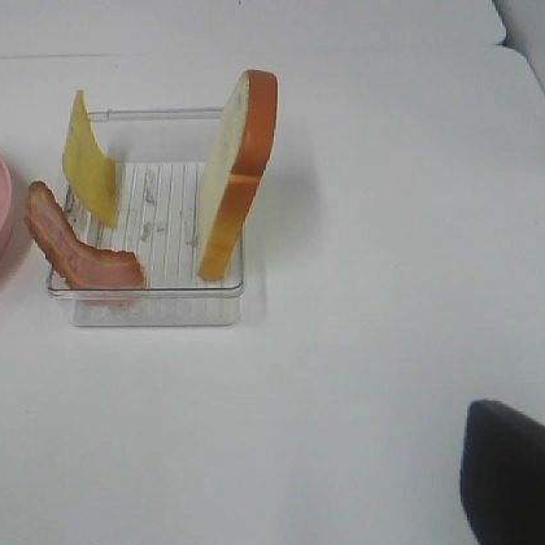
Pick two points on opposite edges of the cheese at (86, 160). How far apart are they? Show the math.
True size: about 8.5 cm
Opposite edges: (70, 125), (115, 224)
Size in pixels = sqrt((115 - 70)^2 + (224 - 125)^2) = 109 px
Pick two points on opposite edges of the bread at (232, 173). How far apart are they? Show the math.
True size: about 14.7 cm
Opposite edges: (200, 275), (266, 72)
Size in pixels = sqrt((266 - 200)^2 + (275 - 72)^2) = 213 px
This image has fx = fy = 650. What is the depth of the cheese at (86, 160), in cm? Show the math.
Depth = focal length * true size / size in pixels = 650 * 8.5 / 109 = 50.7 cm
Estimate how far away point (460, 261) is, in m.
0.487
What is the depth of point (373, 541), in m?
0.370
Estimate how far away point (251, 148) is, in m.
0.394
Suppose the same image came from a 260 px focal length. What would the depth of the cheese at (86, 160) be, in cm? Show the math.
Depth = focal length * true size / size in pixels = 260 * 8.5 / 109 = 20.3 cm
